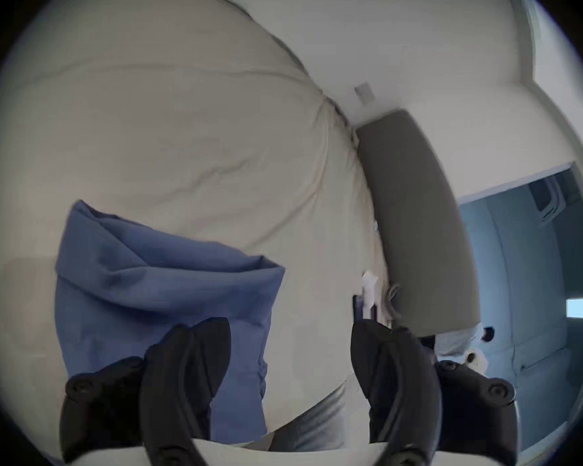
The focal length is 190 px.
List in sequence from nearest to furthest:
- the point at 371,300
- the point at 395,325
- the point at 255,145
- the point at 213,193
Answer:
the point at 213,193 → the point at 255,145 → the point at 371,300 → the point at 395,325

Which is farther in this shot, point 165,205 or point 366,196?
point 366,196

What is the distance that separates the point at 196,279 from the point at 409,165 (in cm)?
124.3

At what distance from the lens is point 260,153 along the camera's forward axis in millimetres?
327

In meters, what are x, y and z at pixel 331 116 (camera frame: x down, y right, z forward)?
(-0.677, 0.229, 0.958)

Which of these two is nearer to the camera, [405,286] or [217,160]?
[217,160]

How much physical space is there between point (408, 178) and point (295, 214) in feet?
3.160

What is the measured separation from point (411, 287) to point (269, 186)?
869 millimetres

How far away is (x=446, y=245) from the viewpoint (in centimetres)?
74.0

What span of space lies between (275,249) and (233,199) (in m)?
0.100

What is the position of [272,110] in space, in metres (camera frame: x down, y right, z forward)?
(-0.300, -0.048, 0.405)

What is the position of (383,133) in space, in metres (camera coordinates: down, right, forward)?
(-0.728, 0.666, 1.163)

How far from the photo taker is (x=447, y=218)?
0.765 metres

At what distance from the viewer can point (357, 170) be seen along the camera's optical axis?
101.6 centimetres

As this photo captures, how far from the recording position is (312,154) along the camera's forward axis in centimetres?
52.5

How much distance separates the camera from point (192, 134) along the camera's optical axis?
0.214 metres

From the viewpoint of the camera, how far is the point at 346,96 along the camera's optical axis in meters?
1.105

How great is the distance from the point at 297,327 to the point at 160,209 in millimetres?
261

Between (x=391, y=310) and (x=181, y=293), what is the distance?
2.899ft

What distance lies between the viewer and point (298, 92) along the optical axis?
621 mm

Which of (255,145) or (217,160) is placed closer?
(217,160)

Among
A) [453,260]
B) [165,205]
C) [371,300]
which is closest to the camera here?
[165,205]

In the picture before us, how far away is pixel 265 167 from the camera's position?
1.072 feet
